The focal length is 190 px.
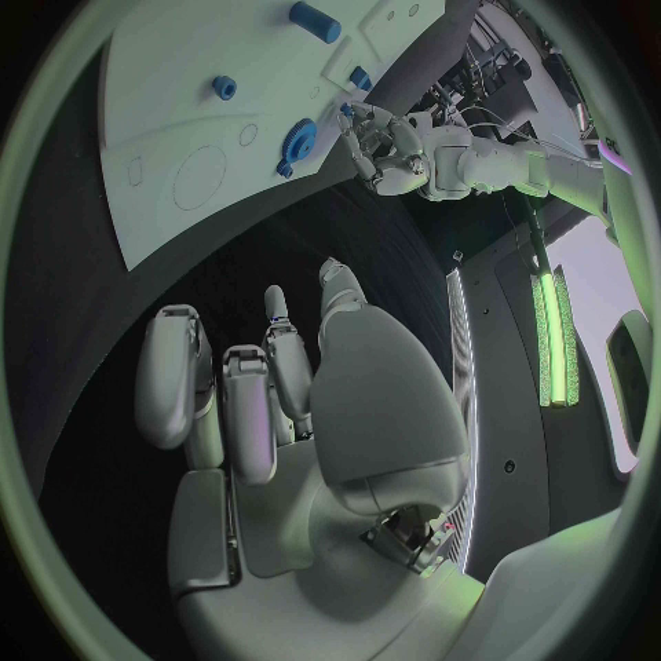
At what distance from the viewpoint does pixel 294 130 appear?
0.189 metres

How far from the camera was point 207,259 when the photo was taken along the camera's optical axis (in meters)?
0.268

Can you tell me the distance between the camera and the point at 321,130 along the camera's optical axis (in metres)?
0.239

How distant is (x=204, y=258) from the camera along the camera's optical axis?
262 mm

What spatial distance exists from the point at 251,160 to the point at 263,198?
0.134m

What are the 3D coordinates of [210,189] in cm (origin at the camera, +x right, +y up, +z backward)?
(-12.9, 12.6, -16.1)

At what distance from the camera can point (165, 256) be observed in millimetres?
179

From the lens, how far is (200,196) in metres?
0.155

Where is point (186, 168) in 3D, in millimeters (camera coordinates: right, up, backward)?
(-125, 116, -114)

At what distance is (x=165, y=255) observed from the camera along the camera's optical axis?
0.178 m

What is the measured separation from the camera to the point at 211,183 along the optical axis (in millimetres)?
157

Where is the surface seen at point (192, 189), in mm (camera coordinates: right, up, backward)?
(-135, 114, -137)

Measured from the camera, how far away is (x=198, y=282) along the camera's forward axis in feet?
0.838
